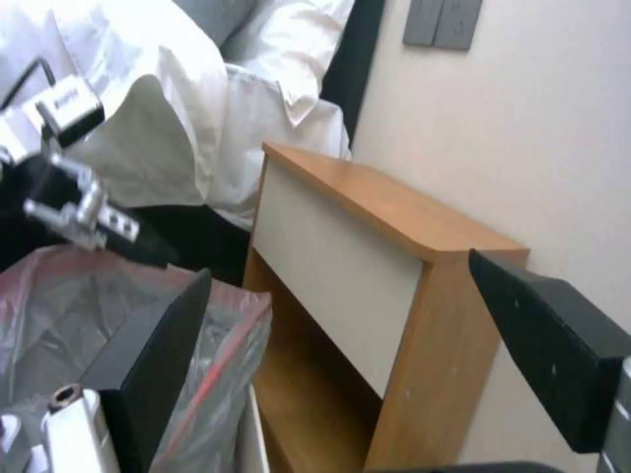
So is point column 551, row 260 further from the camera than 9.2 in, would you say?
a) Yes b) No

a

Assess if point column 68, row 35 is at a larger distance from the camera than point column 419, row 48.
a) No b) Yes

a

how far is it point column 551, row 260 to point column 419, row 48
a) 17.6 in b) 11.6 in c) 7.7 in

a

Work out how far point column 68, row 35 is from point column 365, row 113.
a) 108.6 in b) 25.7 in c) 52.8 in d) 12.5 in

b

